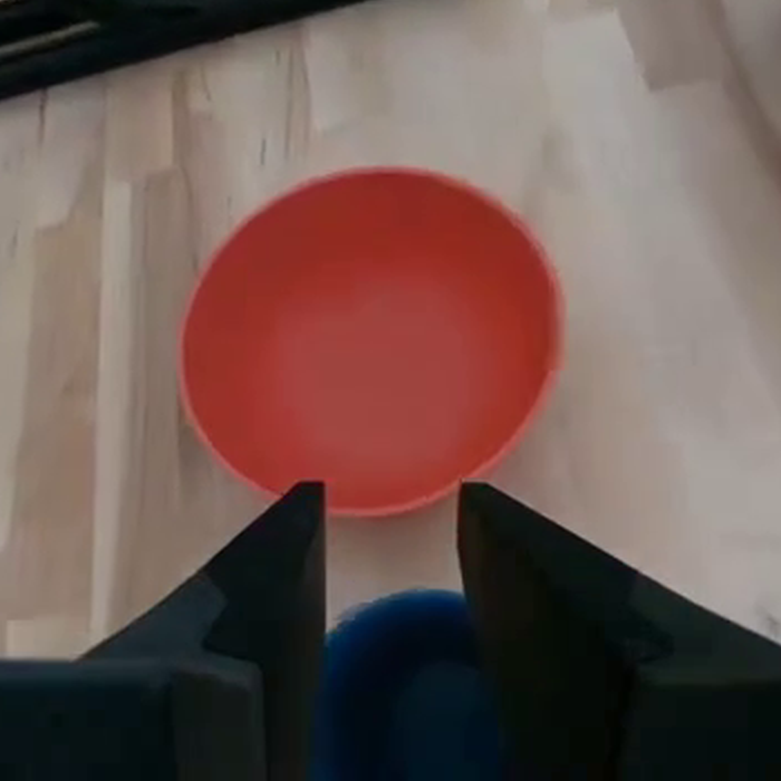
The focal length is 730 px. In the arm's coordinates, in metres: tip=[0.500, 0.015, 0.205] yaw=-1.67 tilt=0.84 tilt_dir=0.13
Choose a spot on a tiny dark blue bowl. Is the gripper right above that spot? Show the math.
Tiny dark blue bowl: pixel (411, 623)
Going straight down, the gripper lands at: (473, 651)
Offset right in the picture: about -0.013 m
Offset up in the picture: about 0.000 m
Picture right, in the arm's axes = (cos(yaw), sin(yaw)) = (cos(-1.67), sin(-1.67)) = (-0.099, -0.995)
Picture up, in the arm's axes = (-sin(yaw), cos(yaw)) = (0.995, -0.099)
Move = offset right * picture right + offset up * picture up = -0.013 * (-0.099, -0.995) + 0.000 * (0.995, -0.099) = (0.001, 0.013) m
New position = tip + move = (0.500, 0.015) + (0.001, 0.013) = (0.501, 0.028) m
Length of the move = sqrt(0.001^2 + 0.013^2) = 0.013 m
Lined up (within 0.02 m)? 0.013 < 0.02, so yes
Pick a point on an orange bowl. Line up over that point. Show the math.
Orange bowl: pixel (371, 335)
Going straight down, the gripper lands at: (473, 651)
Offset right in the picture: about -0.034 m
Offset up in the picture: about 0.139 m
Picture right, in the arm's axes = (cos(yaw), sin(yaw)) = (cos(-1.67), sin(-1.67)) = (-0.099, -0.995)
Picture up, in the arm's axes = (-sin(yaw), cos(yaw)) = (0.995, -0.099)
Move = offset right * picture right + offset up * picture up = -0.034 * (-0.099, -0.995) + 0.139 * (0.995, -0.099) = (0.142, 0.020) m
New position = tip + move = (0.500, 0.015) + (0.142, 0.020) = (0.642, 0.035) m
Length of the move = sqrt(0.142^2 + 0.020^2) = 0.143 m
Already lined up (within 0.02 m)? 0.143 >= 0.02, so no
